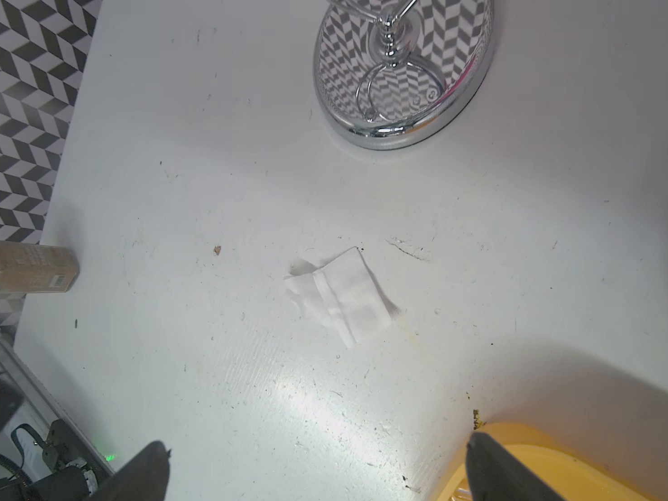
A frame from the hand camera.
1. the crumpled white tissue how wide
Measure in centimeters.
6.8 cm
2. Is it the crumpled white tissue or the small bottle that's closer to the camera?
The crumpled white tissue
